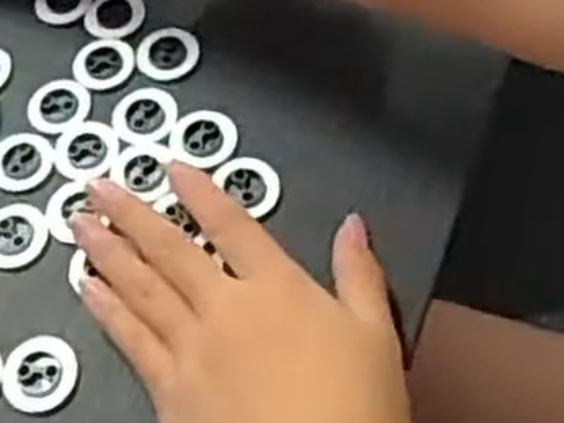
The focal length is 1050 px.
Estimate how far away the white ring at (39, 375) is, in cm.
39.1
